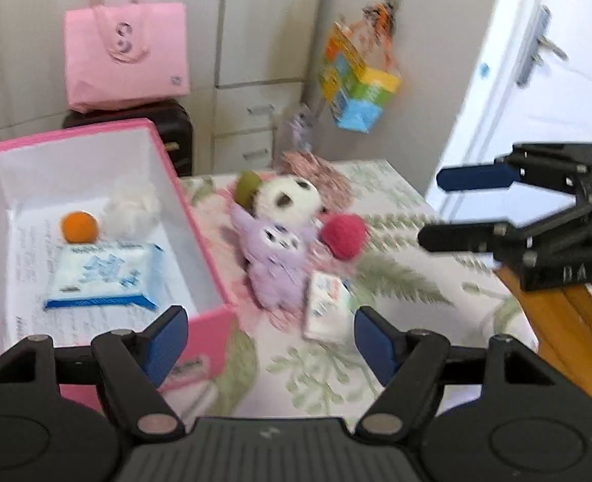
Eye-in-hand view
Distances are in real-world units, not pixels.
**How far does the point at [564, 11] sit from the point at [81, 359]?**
112.4 cm.

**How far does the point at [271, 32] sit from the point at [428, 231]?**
114.0 cm.

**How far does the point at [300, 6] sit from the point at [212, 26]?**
31.3 cm.

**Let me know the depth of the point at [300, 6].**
108.9 cm.

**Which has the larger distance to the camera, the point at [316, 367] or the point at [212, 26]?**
The point at [212, 26].

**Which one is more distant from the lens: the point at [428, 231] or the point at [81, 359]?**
The point at [428, 231].

